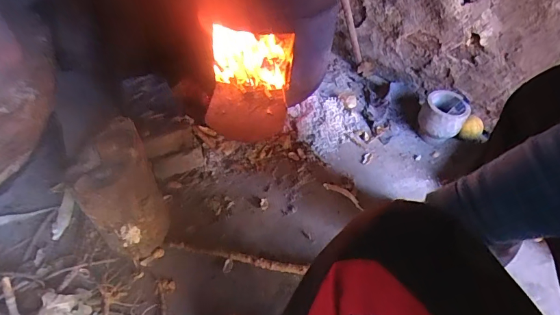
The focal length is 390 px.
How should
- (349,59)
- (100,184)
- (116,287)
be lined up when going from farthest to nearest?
(349,59) > (116,287) > (100,184)

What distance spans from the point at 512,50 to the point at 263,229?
0.691 metres

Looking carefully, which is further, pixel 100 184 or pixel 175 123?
pixel 175 123

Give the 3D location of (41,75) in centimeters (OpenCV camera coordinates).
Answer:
(-36.5, -12.5, 59.8)

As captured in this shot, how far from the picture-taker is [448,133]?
3.136 feet

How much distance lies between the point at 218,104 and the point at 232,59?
0.387 ft

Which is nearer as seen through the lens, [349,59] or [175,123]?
[175,123]

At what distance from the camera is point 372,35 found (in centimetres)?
109.4

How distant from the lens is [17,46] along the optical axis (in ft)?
1.716

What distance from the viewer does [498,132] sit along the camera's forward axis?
1.738ft

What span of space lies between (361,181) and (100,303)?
58.2 centimetres

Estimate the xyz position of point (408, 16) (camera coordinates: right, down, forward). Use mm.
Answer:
(329, -361, 1003)

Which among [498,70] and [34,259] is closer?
[34,259]

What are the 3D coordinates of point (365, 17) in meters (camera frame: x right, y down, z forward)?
(0.238, -0.391, 1.091)

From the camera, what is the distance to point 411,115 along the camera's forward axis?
106.6 centimetres

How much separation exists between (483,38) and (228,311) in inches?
32.17

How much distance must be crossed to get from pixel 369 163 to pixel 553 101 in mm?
498

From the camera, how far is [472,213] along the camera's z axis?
0.382 meters

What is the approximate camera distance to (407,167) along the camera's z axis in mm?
961

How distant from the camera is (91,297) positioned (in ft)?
2.163

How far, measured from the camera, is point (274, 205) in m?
0.841

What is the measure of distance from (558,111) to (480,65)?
0.519 metres

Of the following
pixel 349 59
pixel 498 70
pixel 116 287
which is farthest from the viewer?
pixel 349 59
